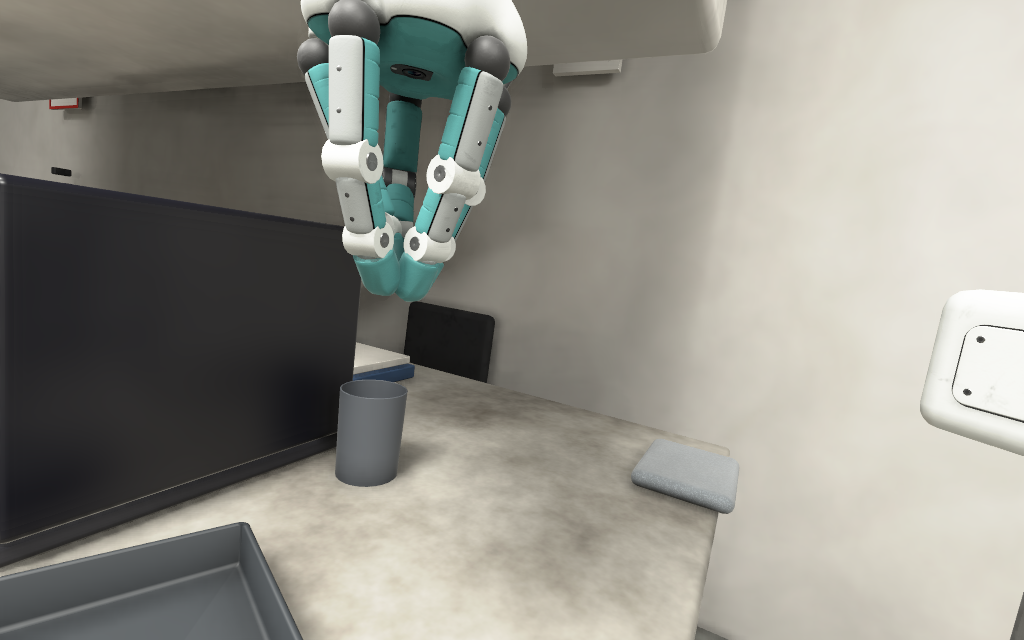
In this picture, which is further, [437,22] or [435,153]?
[435,153]

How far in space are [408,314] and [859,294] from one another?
1.673m

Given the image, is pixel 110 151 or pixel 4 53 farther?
pixel 110 151

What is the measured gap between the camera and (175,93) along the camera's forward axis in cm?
298.2

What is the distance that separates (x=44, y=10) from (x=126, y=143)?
242.0 centimetres

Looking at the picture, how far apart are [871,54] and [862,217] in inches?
18.48

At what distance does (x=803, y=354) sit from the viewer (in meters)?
1.524

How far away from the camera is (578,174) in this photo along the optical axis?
6.001 feet

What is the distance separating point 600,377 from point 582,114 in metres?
0.992

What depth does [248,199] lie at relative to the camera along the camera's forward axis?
271.8cm

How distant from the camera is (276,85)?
2.563 metres

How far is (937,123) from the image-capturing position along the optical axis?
1.346m

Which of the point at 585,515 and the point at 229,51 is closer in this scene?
the point at 585,515

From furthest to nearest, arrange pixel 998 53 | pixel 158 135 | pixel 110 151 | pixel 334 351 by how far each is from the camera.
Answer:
pixel 110 151 → pixel 158 135 → pixel 998 53 → pixel 334 351

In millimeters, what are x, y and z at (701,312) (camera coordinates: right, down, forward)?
(650, -26, 1656)

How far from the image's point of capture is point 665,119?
167.5 cm

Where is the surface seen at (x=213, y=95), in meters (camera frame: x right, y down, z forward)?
(-1.740, -1.308, 2.812)

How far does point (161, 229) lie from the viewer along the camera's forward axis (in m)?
0.501

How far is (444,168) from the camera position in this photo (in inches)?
8.26

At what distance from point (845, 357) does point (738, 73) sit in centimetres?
96.2

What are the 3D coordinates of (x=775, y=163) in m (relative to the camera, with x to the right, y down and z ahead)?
(0.836, -0.497, 1.531)

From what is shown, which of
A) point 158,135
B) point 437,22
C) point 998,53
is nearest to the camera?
point 437,22

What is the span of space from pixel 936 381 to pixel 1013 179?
1.550 m
